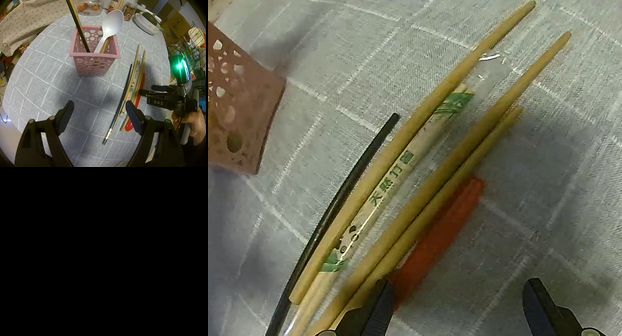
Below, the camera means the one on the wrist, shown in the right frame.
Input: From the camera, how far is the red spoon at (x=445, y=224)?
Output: The red spoon at (x=445, y=224) sits about 0.121 m away.
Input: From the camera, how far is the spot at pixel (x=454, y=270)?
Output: The spot at pixel (x=454, y=270) sits about 0.117 m away.
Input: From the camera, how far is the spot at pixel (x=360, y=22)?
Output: The spot at pixel (x=360, y=22) sits about 0.172 m away.
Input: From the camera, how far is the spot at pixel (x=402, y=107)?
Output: The spot at pixel (x=402, y=107) sits about 0.144 m away.
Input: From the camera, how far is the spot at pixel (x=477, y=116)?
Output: The spot at pixel (x=477, y=116) sits about 0.133 m away.
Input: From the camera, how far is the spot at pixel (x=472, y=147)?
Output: The spot at pixel (x=472, y=147) sits about 0.129 m away.
